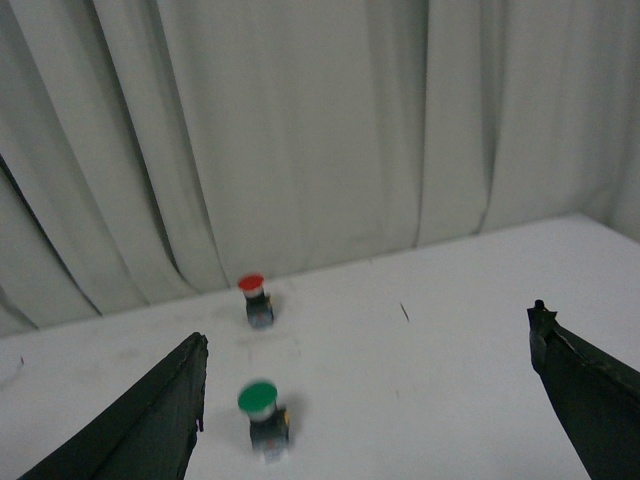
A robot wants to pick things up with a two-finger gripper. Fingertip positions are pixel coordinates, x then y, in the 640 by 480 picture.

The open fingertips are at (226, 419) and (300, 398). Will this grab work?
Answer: Yes

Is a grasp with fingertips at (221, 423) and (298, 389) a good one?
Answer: Yes

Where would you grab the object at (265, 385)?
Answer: [[235, 420], [293, 410]]

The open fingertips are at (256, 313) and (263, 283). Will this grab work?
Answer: Yes

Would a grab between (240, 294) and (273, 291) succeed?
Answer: Yes

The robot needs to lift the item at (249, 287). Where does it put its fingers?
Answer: [[232, 299], [277, 301]]

